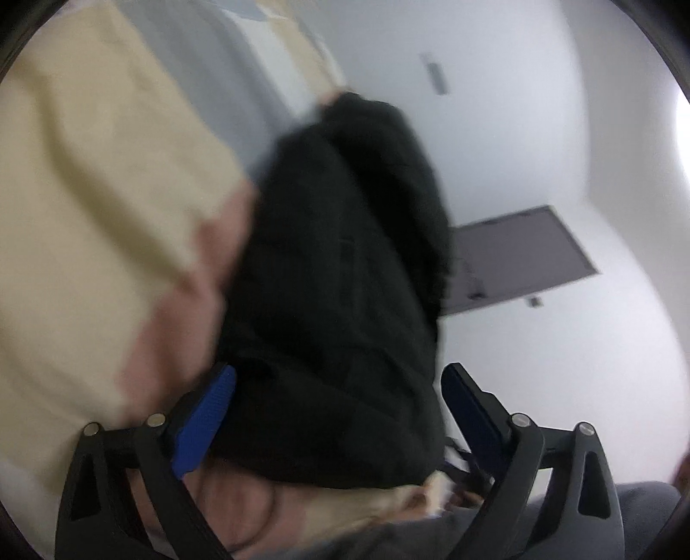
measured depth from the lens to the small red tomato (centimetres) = No small red tomato in this image.
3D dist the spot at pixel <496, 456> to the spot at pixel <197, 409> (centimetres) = 10.3
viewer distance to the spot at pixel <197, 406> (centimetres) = 7.8
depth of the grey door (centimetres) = 177.9
